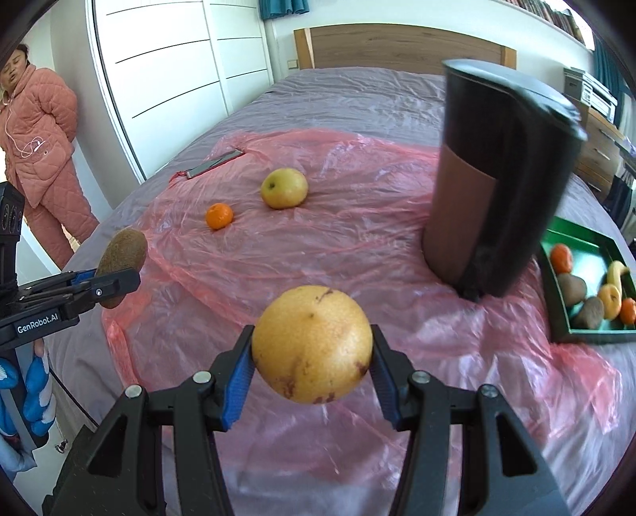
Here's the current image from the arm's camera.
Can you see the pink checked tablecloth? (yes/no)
no
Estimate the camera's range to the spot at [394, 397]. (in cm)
6.8
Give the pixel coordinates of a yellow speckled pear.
[311, 343]
